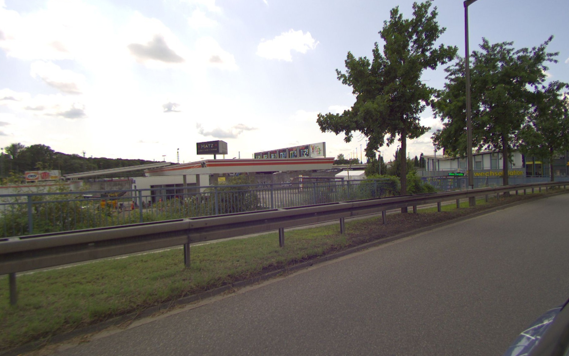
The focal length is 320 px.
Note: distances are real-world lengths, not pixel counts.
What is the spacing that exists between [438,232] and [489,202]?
8544 mm

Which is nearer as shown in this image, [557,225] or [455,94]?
[557,225]

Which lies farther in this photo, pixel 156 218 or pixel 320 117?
pixel 320 117

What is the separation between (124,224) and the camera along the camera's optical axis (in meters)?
7.70

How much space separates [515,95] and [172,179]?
44675 millimetres

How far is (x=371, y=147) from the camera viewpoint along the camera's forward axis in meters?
8.91

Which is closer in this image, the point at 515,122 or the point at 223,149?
the point at 515,122

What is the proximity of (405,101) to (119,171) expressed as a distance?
109 feet

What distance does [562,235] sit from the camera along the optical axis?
8174 mm

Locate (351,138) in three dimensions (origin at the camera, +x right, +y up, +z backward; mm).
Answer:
(1881, 1075, -9215)

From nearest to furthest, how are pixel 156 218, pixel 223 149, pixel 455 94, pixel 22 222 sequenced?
pixel 22 222 < pixel 156 218 < pixel 455 94 < pixel 223 149

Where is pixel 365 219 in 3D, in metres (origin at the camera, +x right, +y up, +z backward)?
(2.45, -1.21, -9.93)

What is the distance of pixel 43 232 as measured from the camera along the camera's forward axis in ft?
21.6

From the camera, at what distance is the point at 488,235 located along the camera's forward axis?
8.02 metres

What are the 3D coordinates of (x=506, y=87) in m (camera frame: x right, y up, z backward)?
(11.82, 4.65, -17.72)

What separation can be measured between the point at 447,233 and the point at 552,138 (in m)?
26.6

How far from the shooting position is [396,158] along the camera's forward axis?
5540cm

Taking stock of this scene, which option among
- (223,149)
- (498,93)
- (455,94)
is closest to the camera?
(498,93)

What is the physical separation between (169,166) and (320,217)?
2497 centimetres

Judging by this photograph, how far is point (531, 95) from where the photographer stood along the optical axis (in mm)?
18799

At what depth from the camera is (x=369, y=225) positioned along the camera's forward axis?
853 centimetres

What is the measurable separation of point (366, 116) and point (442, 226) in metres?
3.61

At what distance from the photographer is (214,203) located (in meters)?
9.72
